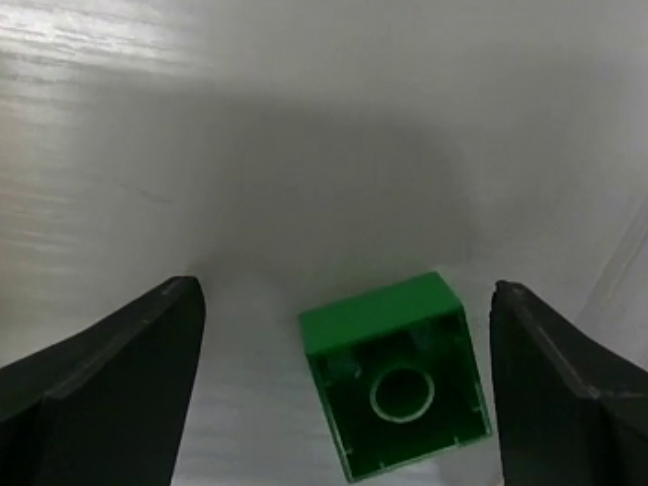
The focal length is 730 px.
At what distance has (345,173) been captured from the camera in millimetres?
151

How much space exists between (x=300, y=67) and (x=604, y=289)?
0.087 metres

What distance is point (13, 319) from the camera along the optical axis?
152mm

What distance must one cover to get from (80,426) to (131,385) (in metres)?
0.018

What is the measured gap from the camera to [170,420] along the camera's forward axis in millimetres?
133

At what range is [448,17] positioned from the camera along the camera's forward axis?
14.3 cm

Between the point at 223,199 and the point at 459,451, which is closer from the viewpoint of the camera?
the point at 223,199

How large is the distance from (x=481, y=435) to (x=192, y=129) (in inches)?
3.33

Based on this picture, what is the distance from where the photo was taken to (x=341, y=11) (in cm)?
14.0

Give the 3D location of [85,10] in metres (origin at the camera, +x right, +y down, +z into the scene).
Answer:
(-0.044, -0.043, 0.135)

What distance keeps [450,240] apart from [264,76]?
53mm

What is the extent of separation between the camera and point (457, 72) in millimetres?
147

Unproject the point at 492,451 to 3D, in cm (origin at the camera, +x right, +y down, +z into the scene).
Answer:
(4.2, 5.1, 17.7)

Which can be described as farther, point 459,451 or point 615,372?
point 459,451

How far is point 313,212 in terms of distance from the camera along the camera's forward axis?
6.01 inches

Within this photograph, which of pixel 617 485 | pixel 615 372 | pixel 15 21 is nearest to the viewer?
pixel 617 485

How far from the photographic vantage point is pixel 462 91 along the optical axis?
148mm
